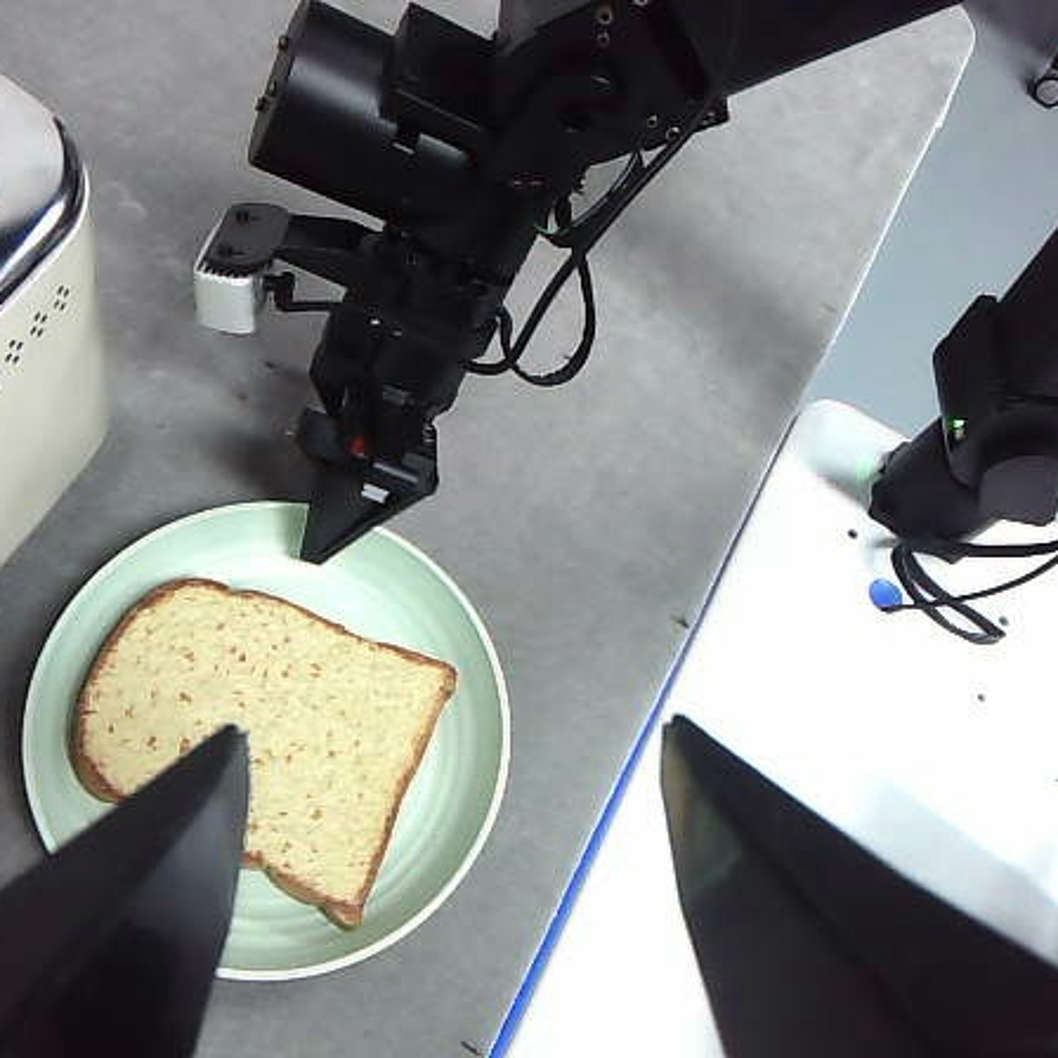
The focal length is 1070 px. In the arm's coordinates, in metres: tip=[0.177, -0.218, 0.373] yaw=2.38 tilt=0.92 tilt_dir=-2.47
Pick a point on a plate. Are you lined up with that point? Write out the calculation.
Plate: at (475, 704)
Spot straight below the gripper: (308, 1038)
Offset right in the picture ≈ 0.064 m
Offset up in the picture ≈ 0.130 m
Picture right, in the arm's axes = (cos(yaw), sin(yaw)) = (cos(2.38), sin(2.38)) = (-0.724, 0.690)
Picture up, in the arm's axes = (-sin(yaw), cos(yaw)) = (-0.690, -0.724)
Move = offset right × picture right + offset up × picture up = 0.064 × (-0.724, 0.690) + 0.130 × (-0.690, -0.724) = (-0.136, -0.050) m
New position = tip + move = (0.177, -0.218) + (-0.136, -0.050) = (0.041, -0.268) m
Length of the move = √((-0.136)² + (-0.050)²) = 0.145 m
Lined up (within 0.02 m)? 0.145 ≥ 0.02, so no
